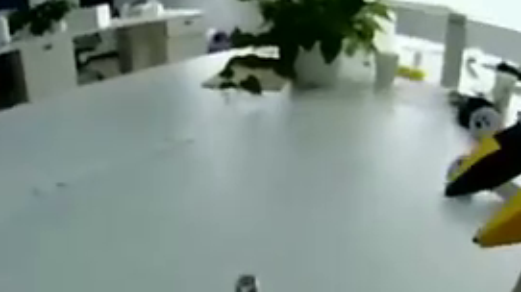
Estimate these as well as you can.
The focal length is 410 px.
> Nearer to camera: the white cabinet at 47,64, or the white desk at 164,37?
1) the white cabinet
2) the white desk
1
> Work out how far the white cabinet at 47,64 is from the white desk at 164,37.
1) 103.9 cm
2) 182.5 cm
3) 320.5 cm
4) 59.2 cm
1
